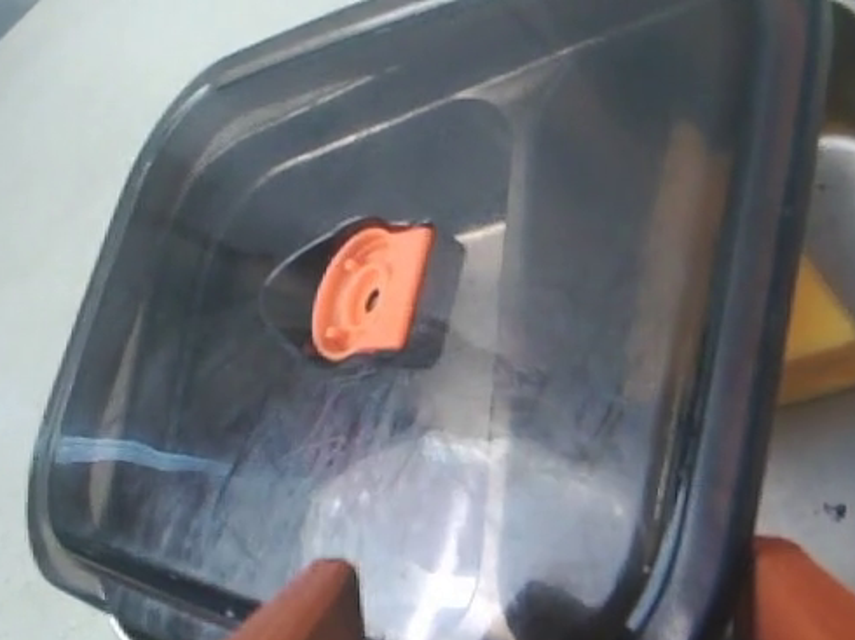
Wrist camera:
Turn this photo upside down. Is the gripper then to the left or right of the yellow cheese at (831, 356)?
Right
If the yellow cheese at (831, 356) stays put and the dark translucent lid at (431, 321) is nudged so they touch, which way is the dark translucent lid at (431, 321) nudged, left or right, as the camera sees it?
Right
